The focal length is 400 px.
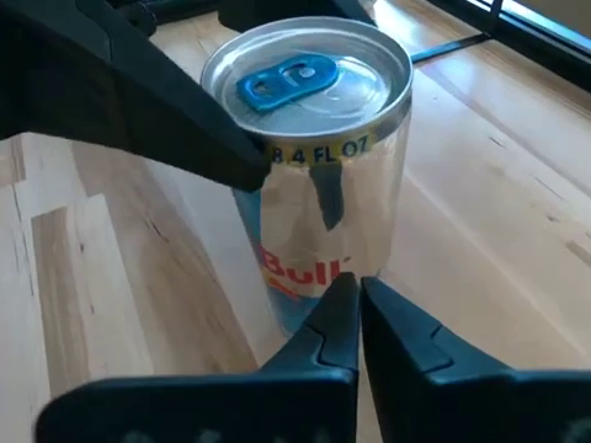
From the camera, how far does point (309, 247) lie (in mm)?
118

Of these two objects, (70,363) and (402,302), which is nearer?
(402,302)

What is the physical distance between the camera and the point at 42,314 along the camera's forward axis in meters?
0.217

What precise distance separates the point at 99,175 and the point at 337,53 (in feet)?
0.744

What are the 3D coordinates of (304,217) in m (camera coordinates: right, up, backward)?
(0.003, 0.001, -0.109)

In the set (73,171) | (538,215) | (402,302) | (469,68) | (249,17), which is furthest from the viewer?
(469,68)

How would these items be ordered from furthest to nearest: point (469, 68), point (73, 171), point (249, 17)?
point (469, 68), point (73, 171), point (249, 17)

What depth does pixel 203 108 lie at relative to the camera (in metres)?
0.090

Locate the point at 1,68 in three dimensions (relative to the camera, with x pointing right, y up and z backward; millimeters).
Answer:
(-69, 36, -100)

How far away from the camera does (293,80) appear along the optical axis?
104mm

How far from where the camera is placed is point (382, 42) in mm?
108

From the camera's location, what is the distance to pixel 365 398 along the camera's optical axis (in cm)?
17.6

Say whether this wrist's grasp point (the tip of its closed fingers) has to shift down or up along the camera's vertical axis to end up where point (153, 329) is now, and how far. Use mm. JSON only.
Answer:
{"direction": "down", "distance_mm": 35}

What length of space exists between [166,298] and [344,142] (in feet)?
0.519

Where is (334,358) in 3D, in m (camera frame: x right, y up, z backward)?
(0.006, -0.021, -0.061)

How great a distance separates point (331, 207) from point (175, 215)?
169mm

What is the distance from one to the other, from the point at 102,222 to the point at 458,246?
0.215 meters

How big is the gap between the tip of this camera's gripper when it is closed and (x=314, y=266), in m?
0.022

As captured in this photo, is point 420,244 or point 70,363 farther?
point 420,244

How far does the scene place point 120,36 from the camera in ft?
0.289

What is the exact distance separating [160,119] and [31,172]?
0.251 metres

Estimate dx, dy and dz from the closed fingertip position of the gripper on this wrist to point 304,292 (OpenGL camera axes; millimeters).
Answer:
(-17, -5, -27)

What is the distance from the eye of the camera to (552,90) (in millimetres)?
308

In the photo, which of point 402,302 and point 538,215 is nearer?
point 402,302

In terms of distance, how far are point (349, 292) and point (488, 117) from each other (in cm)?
26.3

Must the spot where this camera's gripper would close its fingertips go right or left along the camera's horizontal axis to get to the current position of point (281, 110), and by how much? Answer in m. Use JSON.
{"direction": "left", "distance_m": 0.023}

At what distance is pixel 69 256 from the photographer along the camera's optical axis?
240 millimetres
